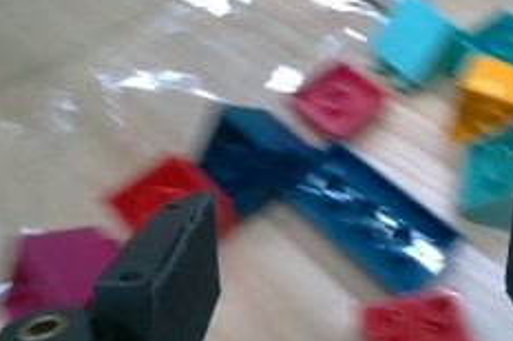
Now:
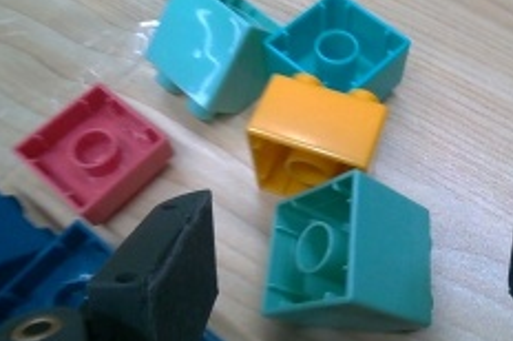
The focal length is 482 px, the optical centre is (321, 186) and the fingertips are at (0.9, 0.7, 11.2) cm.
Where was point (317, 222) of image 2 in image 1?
[503, 149]
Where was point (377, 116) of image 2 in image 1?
out of view
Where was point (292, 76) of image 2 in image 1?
[484, 56]
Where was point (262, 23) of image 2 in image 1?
[454, 25]
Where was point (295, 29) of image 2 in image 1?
[477, 31]
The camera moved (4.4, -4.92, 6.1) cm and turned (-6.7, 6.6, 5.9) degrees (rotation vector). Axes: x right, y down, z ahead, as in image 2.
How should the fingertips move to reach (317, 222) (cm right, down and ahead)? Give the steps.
Same point in image 1: (503, 149)
Lens distortion: small
With the camera's turn undone = (503, 149) rotated by (6.7, -6.6, -5.9) degrees = (437, 78)
Shift in y = 78 − 222 = -144 px
Pixels from centre = 78 − 186 = -108 px
Depth = (focal length × move down − pixels from centre × move ahead) ÷ shift = (482 × (-4.92) − (-108) × 6.1) ÷ (-144) = (-2371.44 − (-658.8)) ÷ (-144) = -1712.64 ÷ (-144) = 11.9 cm
Right of the camera = (x − centre x) × depth ÷ focal length = (317 − 321) × 11.9 ÷ 482 = -0.1 cm
Down from the camera = (y − centre y) × depth ÷ focal length = (222 − 186) × 11.9 ÷ 482 = 0.9 cm
From the fingertips = (right, down, depth) − fingertips = (-0.1, 0.9, 11.9) − (0.9, 0.7, 11.2) = (-1.0, 0.2, 0.7) cm
Between the fingers? maybe
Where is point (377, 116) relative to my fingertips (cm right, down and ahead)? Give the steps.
Same point in image 1: out of view, so can't triangulate
Depth ≈ 12.0 cm
Right of the camera = (x − centre x) × depth ÷ focal length = (377 − 321) × 12.0 ÷ 482 = 1.4 cm
Down from the camera = (y − centre y) × depth ÷ focal length = (116 − 186) × 12.0 ÷ 482 = -1.7 cm
From the fingertips = (right, down, depth) − fingertips = (1.4, -1.7, 12.0) − (0.9, 0.7, 11.2) = (0.5, -2.4, 0.8) cm
Between the fingers? no
